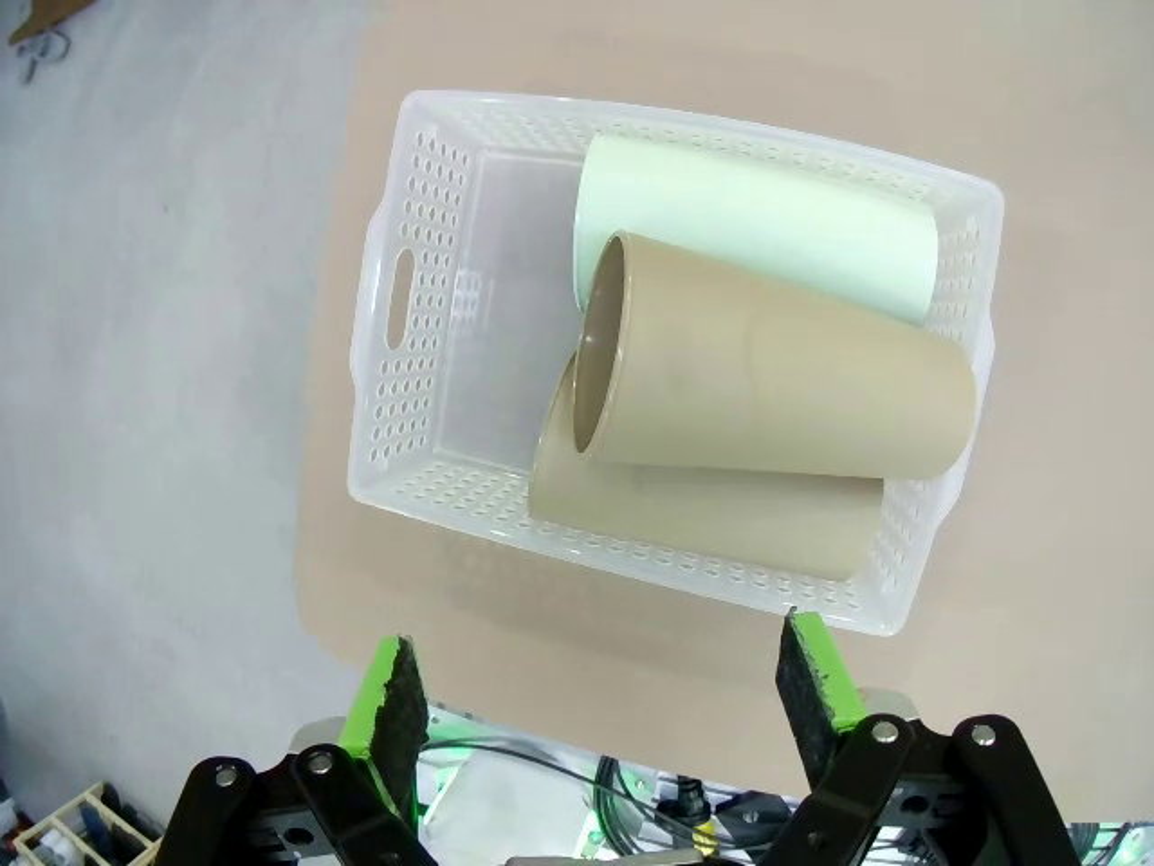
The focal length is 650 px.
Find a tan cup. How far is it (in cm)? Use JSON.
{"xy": [718, 365], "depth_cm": 22.3}
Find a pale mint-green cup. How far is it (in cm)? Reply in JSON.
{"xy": [859, 244], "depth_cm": 25.6}
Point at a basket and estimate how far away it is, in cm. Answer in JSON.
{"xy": [466, 325], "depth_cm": 37.9}
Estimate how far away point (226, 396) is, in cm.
150.4
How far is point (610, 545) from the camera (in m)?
0.316
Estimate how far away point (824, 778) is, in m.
0.086
